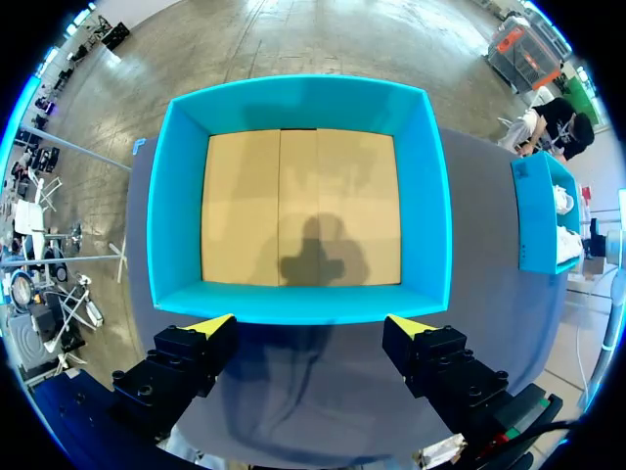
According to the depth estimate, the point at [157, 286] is 209mm from the camera.
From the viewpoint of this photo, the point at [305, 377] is 343mm away.
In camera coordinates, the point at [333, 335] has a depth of 343mm.
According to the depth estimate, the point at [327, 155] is 338mm from the camera.
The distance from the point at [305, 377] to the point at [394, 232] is 323mm.
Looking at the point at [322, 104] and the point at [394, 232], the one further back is the point at [394, 232].
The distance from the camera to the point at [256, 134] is 337mm.
